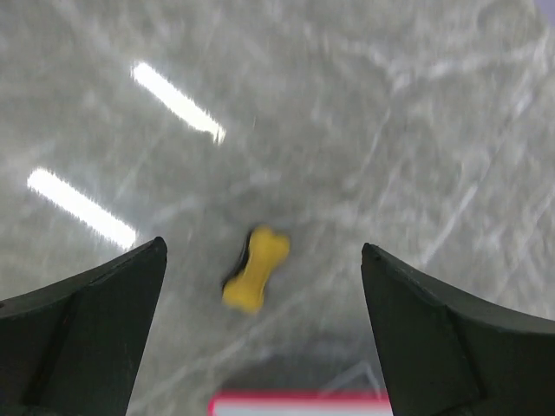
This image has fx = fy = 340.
greater camera distance (the point at [388, 223], the point at [247, 95]):
point at [388, 223]
the point at [535, 33] depth (inches):
13.5
d(the point at [309, 320], the point at [535, 33]) (inches):
14.6
3D distance between the point at [56, 248] and the point at [349, 99] (inches):
11.1
the point at [349, 99] z distance from camera (inches):
12.2
depth to the point at [56, 248] (inches):
10.9
depth to the point at [309, 320] (inches):
13.5
camera range to the point at [54, 64] (inches):
9.9
